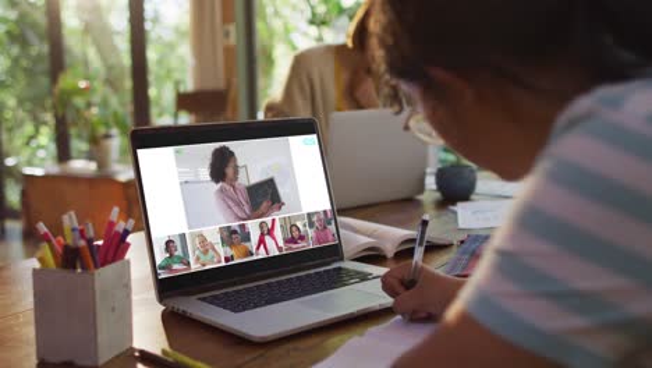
From the image, the width of the laptop seen at (243, 239) is estimated at thirty-two centimetres.
The laptop keyboard seen at (287, 289) is at a depth of one hundred sixty centimetres.
The real-world length of the pen in hand seen at (417, 257) comes to approximately fifteen centimetres.
Of the white paper seen at (482, 213) and the pen in hand seen at (417, 257), the one with the larger depth is the white paper.
In the real world, the longest dimension of the laptop keyboard seen at (287, 289) is about twenty-six centimetres.
